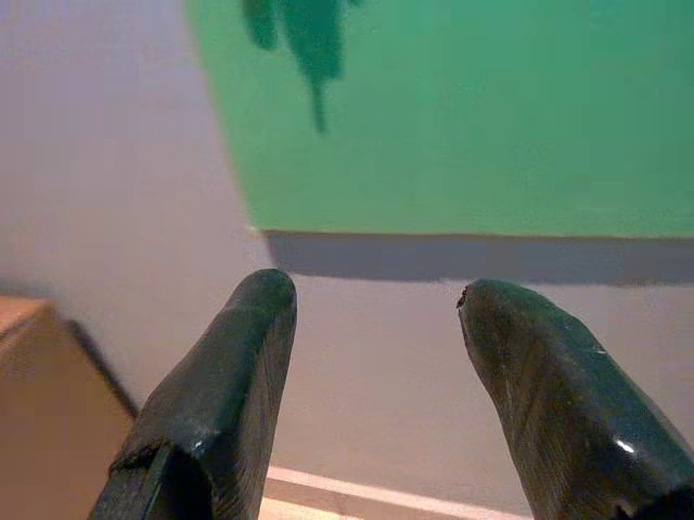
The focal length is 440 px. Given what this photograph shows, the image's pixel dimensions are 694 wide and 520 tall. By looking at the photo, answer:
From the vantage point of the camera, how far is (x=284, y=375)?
90mm

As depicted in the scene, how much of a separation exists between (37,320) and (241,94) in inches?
18.63

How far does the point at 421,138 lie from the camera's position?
309 mm

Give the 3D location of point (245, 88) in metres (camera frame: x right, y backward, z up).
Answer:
(-0.077, -0.316, 0.124)

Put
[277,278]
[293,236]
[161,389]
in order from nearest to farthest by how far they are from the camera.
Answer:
[161,389] < [277,278] < [293,236]

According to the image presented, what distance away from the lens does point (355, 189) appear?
0.351m

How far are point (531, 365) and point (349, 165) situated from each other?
11.06 inches

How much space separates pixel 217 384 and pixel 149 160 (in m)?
0.389

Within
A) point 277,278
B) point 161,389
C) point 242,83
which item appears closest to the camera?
point 161,389

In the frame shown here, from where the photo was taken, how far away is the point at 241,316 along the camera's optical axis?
0.245 feet

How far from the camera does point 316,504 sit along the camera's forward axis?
824 mm

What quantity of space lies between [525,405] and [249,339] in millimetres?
49

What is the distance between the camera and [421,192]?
0.339 meters

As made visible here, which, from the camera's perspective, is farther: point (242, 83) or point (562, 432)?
point (242, 83)

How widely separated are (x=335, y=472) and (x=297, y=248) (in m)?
0.521

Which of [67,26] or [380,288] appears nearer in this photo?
[67,26]

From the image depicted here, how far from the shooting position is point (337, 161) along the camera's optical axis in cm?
33.9

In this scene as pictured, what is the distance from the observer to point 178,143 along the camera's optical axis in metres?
0.374

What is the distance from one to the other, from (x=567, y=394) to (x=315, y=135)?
0.294m

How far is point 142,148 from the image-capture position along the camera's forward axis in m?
0.389

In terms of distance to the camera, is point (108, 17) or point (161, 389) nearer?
point (161, 389)

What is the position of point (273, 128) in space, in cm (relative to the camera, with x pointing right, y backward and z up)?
(-5.9, -33.2, 9.9)

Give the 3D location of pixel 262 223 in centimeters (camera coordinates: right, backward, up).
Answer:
(-8.2, -40.4, 3.3)
